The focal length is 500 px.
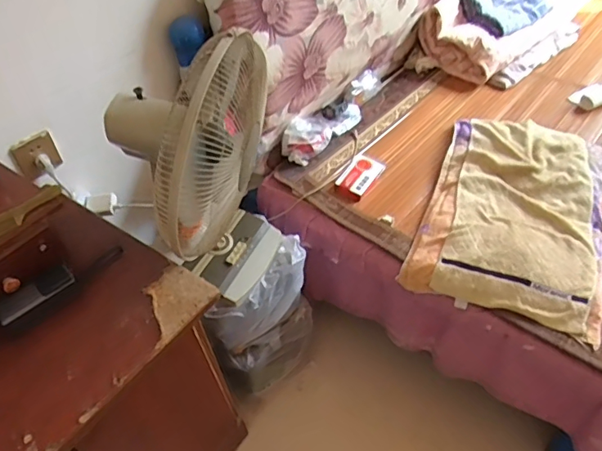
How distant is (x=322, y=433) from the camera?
5.006ft

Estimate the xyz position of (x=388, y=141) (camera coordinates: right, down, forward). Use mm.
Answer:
(255, -246, 1466)

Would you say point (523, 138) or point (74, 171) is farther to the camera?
point (523, 138)

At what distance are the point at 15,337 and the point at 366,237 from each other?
30.79 inches

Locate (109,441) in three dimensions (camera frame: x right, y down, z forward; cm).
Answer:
(-35.6, 40.2, 92.9)

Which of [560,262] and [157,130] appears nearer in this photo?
[157,130]

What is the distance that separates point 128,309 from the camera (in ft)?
2.82

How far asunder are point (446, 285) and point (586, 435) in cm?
41.9

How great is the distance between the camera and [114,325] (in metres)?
0.84

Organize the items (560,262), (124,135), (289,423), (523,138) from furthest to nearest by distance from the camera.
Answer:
(289,423)
(523,138)
(560,262)
(124,135)

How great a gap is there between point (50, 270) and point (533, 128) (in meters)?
1.21

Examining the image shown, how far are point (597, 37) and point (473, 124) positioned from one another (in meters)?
0.57

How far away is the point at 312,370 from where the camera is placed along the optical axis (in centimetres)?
149.5

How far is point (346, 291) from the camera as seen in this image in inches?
53.76

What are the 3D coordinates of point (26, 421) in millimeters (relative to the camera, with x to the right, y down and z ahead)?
(-404, 290, 737)

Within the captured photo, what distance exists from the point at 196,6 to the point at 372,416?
3.997 ft

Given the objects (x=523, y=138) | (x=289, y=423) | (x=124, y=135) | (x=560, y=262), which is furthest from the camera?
(x=289, y=423)

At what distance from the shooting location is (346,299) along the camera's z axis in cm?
139.4

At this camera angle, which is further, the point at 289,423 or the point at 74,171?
the point at 289,423

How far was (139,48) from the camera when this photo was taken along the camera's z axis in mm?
1123

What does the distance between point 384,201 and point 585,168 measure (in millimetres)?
508

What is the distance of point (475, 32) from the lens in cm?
159.9

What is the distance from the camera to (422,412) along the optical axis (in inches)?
56.89
